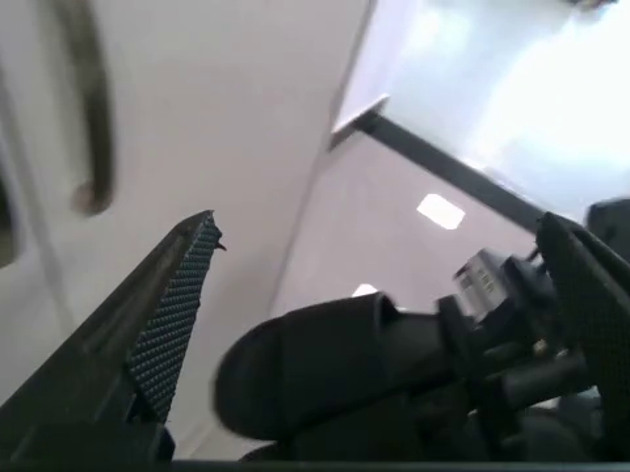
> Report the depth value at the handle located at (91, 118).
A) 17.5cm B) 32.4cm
A
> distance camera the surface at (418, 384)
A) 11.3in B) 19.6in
A
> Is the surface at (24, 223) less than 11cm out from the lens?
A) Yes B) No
B
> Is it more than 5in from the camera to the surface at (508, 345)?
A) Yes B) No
A
